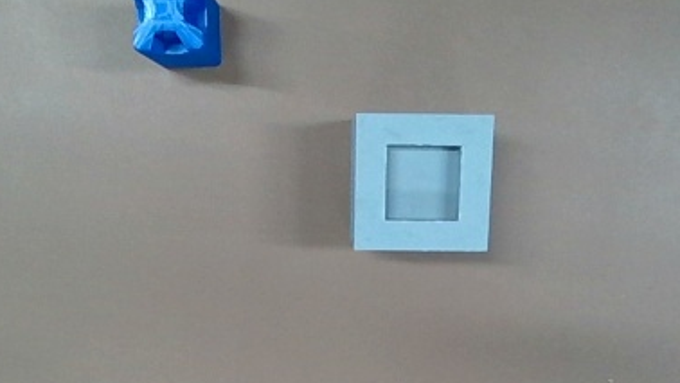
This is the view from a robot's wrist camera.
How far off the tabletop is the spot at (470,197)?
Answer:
3.1 in
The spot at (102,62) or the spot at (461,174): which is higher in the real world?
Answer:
the spot at (461,174)
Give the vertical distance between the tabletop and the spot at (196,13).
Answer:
2.6 in
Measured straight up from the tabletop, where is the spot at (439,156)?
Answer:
2.9 in
